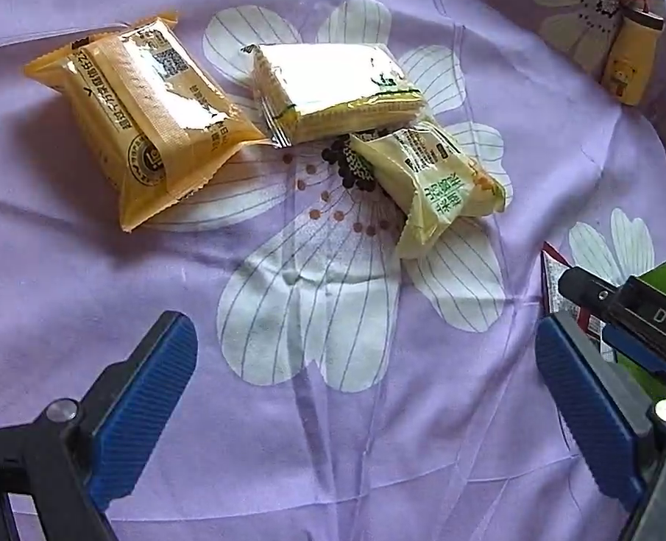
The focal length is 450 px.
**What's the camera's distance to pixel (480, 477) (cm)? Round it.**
Somewhere near 20 centimetres.

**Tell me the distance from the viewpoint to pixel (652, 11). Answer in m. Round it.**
About 0.45 metres.

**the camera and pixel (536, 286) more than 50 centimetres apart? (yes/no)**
No

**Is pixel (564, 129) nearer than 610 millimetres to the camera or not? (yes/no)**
Yes

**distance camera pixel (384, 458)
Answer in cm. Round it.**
About 19 centimetres from the camera.

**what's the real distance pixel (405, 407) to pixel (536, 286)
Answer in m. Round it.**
Roughly 0.13 metres in a straight line.

